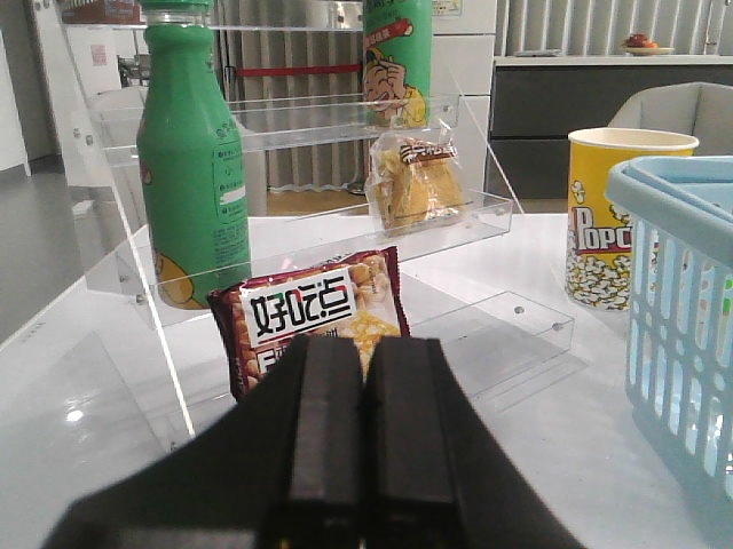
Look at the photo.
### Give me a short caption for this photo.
Snacks and green bottles on a clear rack

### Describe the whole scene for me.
A clear tiered rack stands on a white table, holding green bottles and packaged snacks, with a dark gripper reaching in from the bottom. A light blue plastic basket and a yellow popcorn tub are on the right. Behind the table are cabinets, a counter and a pale chair.

### Guess how far the surface at [473, 286] is from the lens. Answer in cm. Digits only.
65.9

### Tell me the distance from the camera to the bread @ [415, 184]. Answer in cm. Digits only.
48.2

### In this picture, how far from the camera is the surface at [596, 528], in cm? Digits only.
32.8

### Can you tell how far the surface at [182, 438] is from the camera, in cm? Digits only.
40.5

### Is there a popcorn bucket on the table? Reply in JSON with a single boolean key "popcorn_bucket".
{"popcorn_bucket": true}

